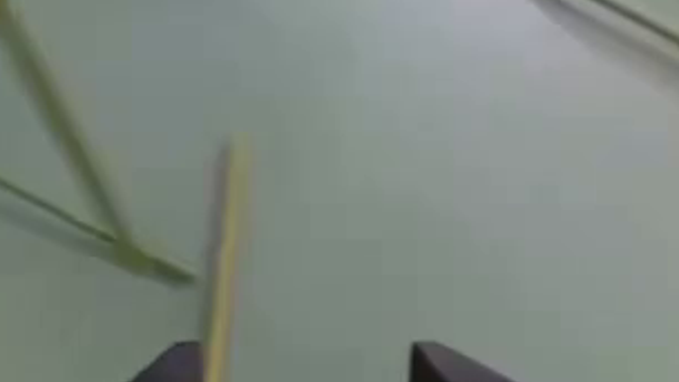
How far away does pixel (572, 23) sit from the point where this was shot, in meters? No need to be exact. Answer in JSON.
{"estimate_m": 0.32}

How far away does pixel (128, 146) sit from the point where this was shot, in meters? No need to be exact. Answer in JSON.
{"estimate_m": 0.29}

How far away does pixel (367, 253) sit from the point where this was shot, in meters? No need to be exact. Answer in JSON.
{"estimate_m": 0.25}

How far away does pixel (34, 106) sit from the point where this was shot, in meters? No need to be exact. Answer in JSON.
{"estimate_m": 0.31}

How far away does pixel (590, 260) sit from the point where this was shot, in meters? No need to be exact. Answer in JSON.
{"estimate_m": 0.24}

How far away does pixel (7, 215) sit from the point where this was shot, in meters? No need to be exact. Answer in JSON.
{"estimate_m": 0.27}

